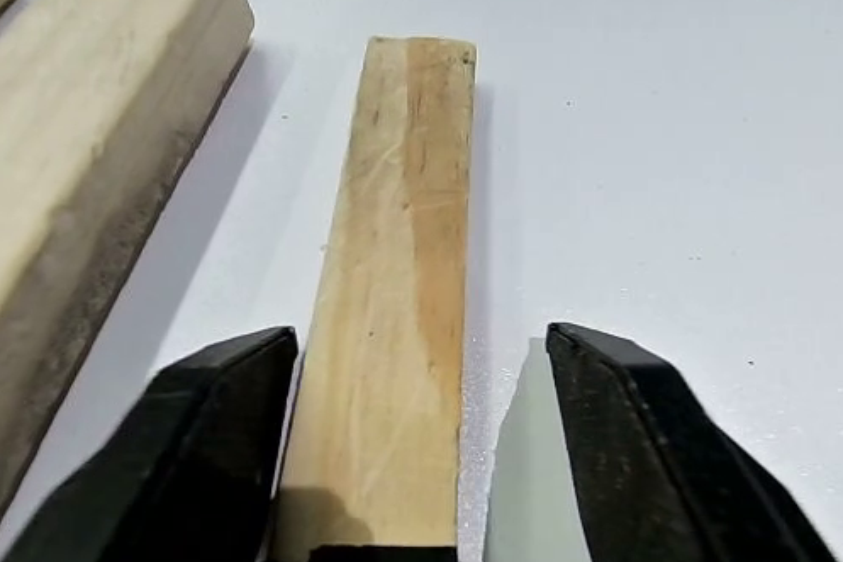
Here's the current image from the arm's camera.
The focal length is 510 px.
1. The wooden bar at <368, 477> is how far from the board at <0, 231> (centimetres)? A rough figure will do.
I get 7 centimetres.
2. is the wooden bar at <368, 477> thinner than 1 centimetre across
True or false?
False.
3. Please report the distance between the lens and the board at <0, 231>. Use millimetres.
That's 83 millimetres.
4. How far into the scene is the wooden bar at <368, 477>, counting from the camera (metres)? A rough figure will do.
0.08 metres, roughly.
